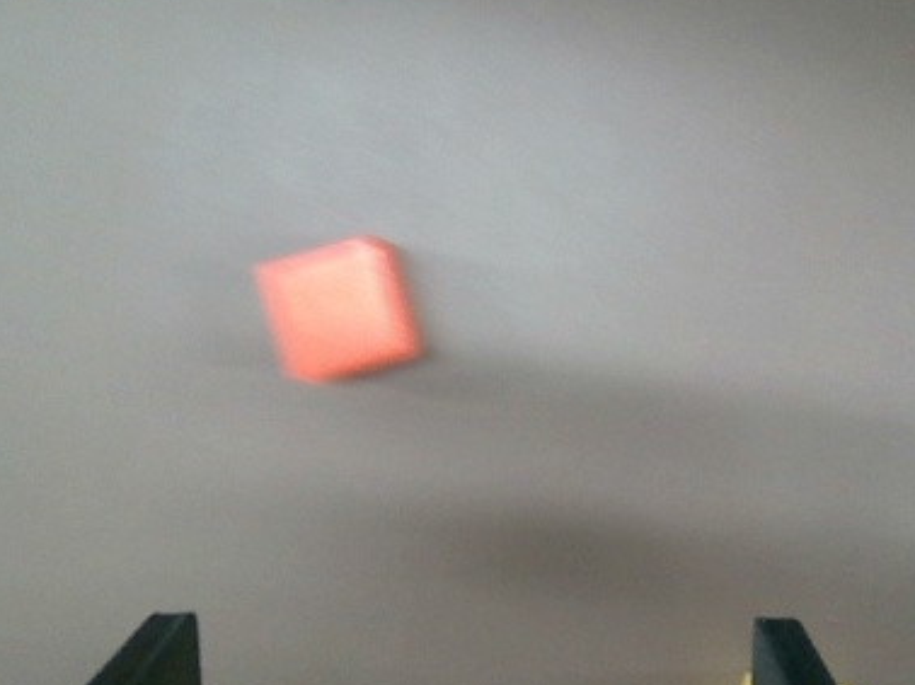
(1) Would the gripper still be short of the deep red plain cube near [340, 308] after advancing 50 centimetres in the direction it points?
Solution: No
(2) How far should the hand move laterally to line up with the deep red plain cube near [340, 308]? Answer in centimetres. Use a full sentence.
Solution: The sideways correction needed to align the end effector with the deep red plain cube near [340, 308] is 7.1 centimetres left.
